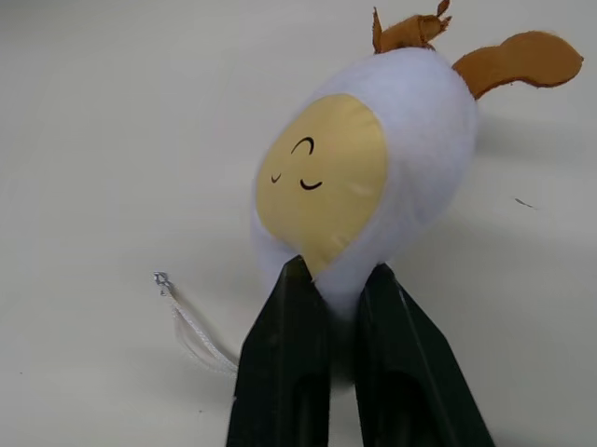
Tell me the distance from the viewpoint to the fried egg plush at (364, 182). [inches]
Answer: About 2.8 in.
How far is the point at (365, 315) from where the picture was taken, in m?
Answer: About 0.066 m.
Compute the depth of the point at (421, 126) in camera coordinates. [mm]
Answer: About 74 mm.
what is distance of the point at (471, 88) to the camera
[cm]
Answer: About 8.2 cm.
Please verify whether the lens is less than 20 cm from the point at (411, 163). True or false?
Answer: True.
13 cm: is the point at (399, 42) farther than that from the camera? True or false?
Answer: False.
